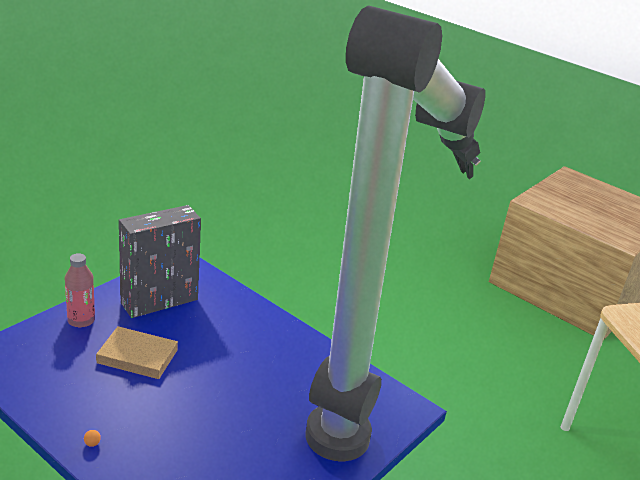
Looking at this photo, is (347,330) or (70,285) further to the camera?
(70,285)

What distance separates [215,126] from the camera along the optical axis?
13.586 feet

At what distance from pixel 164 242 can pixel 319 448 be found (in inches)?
20.77

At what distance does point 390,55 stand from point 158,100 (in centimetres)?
349.1

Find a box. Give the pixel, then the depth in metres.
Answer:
(137, 352), 1.578 metres

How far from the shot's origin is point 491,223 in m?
3.606

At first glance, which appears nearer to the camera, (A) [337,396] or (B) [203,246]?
(A) [337,396]

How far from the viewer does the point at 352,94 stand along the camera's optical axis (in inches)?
185.75

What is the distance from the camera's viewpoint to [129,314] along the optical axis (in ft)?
5.594

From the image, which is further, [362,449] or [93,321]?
[93,321]

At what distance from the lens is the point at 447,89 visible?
124.8 centimetres

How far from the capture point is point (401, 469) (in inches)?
91.65

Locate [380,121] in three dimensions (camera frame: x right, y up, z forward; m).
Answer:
(0.080, 0.158, 1.082)

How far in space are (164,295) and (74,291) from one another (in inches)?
7.56

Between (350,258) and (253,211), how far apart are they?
2271 millimetres

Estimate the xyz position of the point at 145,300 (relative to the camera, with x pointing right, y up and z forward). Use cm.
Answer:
(-36.4, -12.6, 169.8)

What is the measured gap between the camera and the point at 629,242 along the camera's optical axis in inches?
111.49

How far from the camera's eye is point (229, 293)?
71.39 inches
